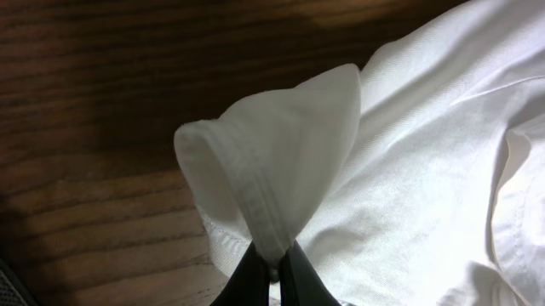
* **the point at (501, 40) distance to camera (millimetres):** 130
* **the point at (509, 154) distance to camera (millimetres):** 148
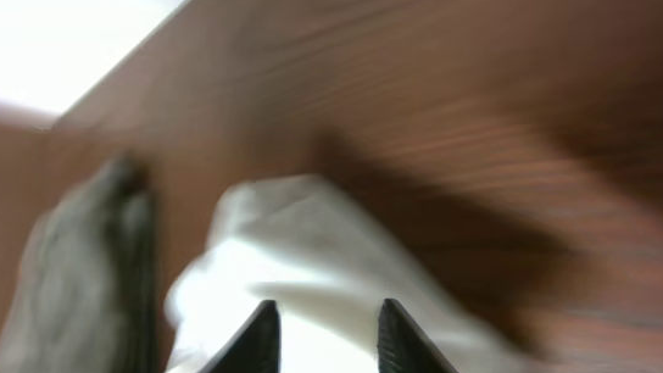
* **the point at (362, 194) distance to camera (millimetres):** 239
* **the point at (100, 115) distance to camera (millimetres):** 620
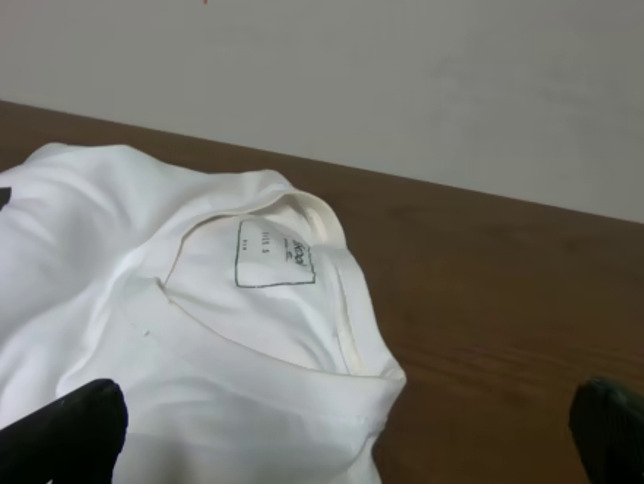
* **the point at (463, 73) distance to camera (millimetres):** 541
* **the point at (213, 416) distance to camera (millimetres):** 180
